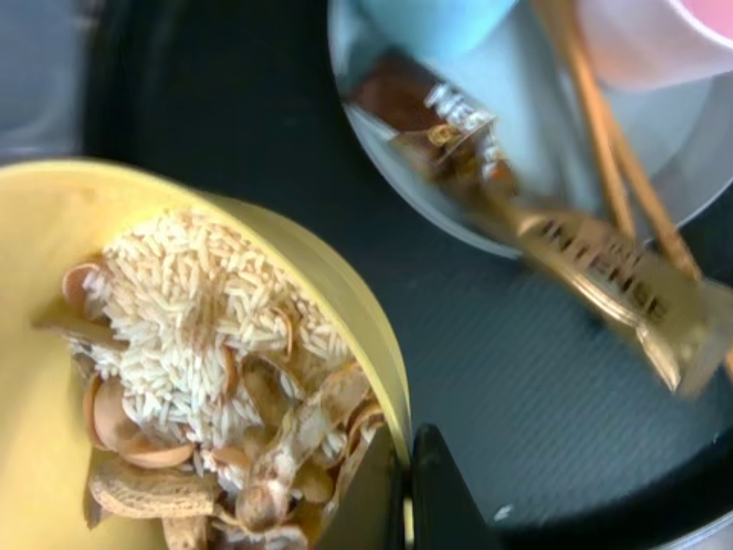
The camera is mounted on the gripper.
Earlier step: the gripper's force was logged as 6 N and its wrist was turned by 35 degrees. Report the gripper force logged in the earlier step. 6 N
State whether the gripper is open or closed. Closed, pinching a yellow rim
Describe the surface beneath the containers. It is a dark, black surface with a fine texture.
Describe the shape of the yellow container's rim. The rim is smoothly curved and rounded.
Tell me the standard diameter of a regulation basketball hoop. A regulation basketball hoop is 18 inches (about 46 cm) in diameter.
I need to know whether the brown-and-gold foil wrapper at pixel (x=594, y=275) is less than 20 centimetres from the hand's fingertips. Yes
